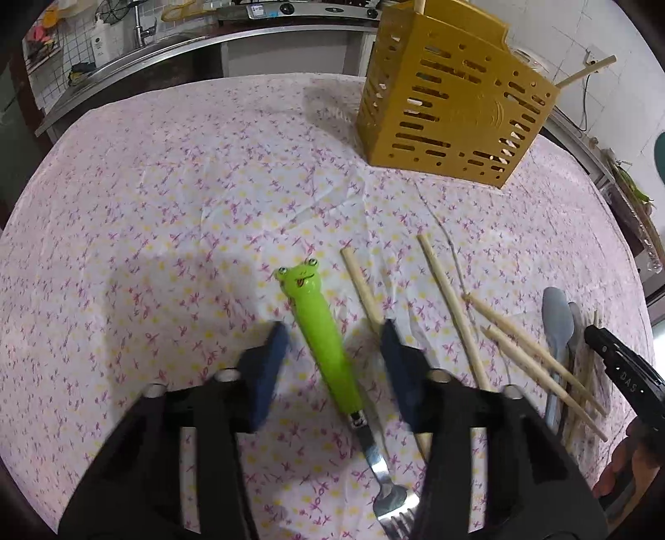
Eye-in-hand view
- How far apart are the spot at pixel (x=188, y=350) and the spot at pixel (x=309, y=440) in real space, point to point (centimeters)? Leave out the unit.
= 7.3
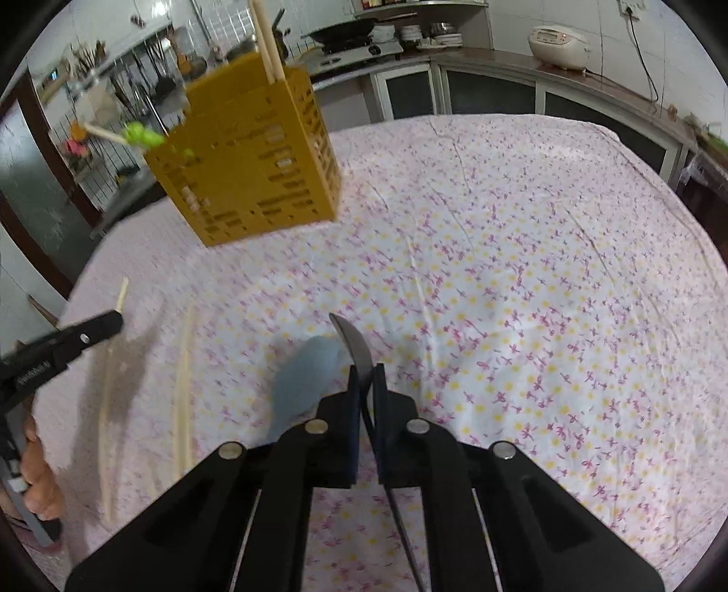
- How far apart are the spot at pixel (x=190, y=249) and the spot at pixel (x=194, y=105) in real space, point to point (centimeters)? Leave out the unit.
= 16.1
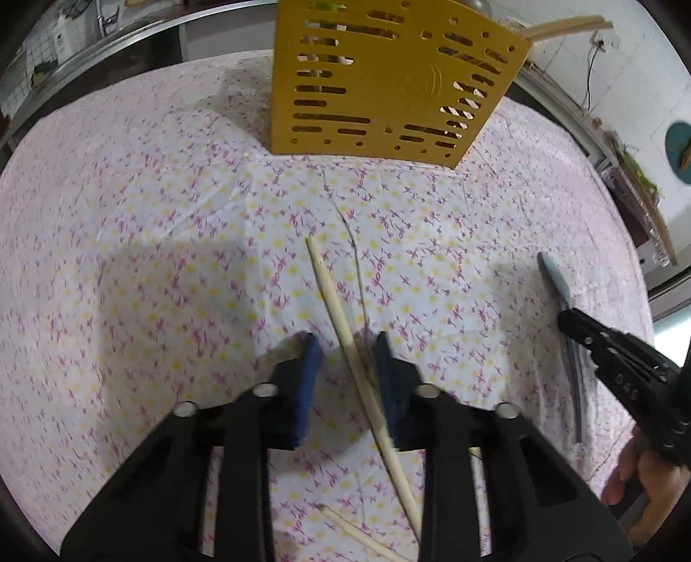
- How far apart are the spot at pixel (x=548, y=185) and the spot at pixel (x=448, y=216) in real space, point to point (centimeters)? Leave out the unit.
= 18.9
